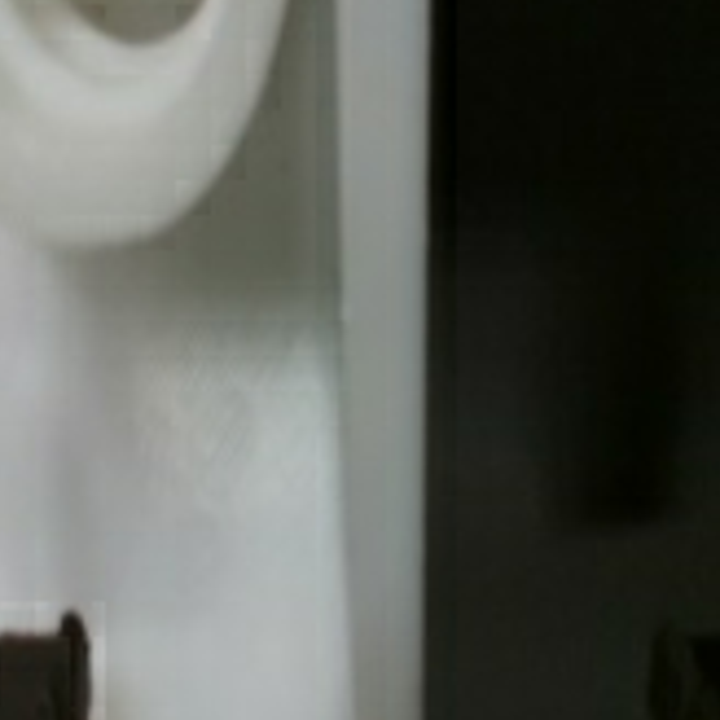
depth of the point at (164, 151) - 2.7 in
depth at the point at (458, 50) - 3.2 in
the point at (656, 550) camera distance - 4.0 in
